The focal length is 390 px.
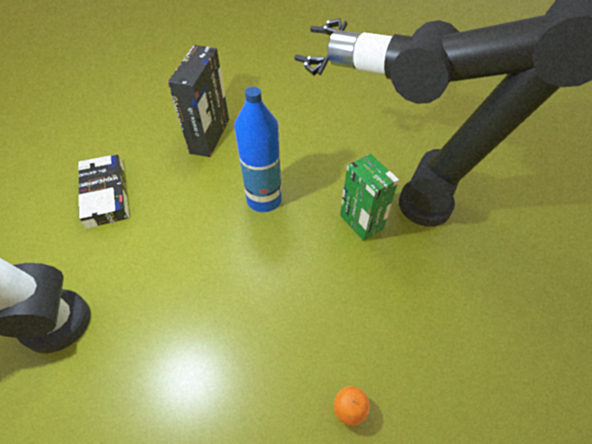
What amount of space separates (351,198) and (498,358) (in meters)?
0.442

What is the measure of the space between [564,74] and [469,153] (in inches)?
8.76

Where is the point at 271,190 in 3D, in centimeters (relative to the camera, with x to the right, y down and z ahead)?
(-5.5, -7.4, 90.2)

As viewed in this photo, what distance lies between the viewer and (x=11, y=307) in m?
0.657

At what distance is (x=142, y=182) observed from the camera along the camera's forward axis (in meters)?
1.017

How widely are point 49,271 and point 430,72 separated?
747 millimetres

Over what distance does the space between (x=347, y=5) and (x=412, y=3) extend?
29.3 centimetres

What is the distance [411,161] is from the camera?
1.067m

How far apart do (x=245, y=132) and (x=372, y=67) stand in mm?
274

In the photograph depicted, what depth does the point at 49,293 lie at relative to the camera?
699 mm

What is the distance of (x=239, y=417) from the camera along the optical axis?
0.686 metres

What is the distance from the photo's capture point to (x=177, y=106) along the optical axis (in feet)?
3.134

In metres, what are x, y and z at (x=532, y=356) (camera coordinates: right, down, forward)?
(0.473, 0.269, 0.737)

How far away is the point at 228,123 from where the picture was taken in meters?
1.158

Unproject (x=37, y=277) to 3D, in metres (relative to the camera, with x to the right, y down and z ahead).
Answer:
(-0.435, 0.095, 0.698)

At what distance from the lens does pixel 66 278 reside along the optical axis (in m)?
0.854

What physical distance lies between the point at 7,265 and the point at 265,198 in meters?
0.481

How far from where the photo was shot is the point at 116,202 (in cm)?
92.8
